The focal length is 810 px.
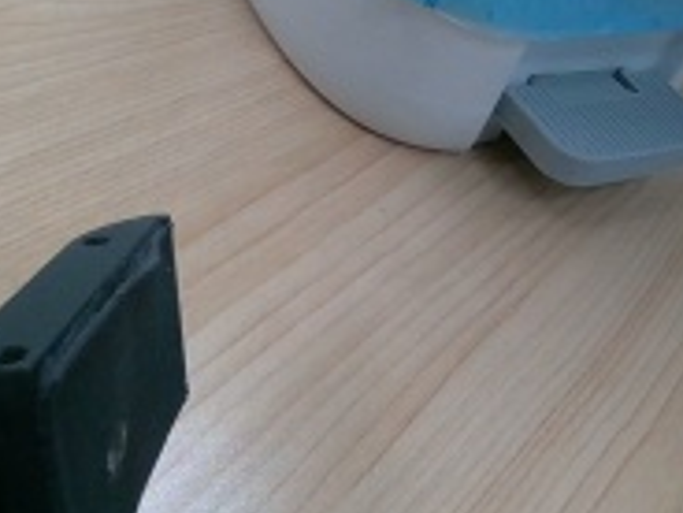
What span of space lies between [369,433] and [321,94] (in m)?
0.126

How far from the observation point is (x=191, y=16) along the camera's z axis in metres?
0.285

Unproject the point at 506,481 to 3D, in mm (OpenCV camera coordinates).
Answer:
(40, 55, 192)

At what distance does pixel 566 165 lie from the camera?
234 millimetres

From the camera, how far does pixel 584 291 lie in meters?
0.240

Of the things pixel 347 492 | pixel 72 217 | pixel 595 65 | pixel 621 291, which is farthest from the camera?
pixel 595 65

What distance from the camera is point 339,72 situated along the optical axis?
257 mm

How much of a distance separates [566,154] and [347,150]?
6.8 cm

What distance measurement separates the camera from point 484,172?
0.265 metres

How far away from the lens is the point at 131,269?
97mm

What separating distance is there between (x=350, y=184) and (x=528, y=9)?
7.3 centimetres

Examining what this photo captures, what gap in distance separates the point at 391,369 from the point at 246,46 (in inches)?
5.23

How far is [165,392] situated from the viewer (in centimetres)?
11.0

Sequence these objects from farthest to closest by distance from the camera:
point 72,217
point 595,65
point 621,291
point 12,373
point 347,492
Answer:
point 595,65, point 621,291, point 72,217, point 347,492, point 12,373

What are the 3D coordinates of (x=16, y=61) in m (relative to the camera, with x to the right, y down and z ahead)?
(-0.097, -0.058, 0.251)

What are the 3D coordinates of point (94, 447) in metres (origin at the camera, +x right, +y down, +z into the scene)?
(-0.025, 0.020, 0.084)

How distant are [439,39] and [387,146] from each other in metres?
0.045

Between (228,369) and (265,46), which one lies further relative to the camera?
(265,46)

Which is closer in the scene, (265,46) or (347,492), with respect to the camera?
(347,492)

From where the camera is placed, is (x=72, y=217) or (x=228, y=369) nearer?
(x=228, y=369)

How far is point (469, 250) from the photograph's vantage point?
9.49 inches

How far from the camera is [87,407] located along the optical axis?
0.270ft
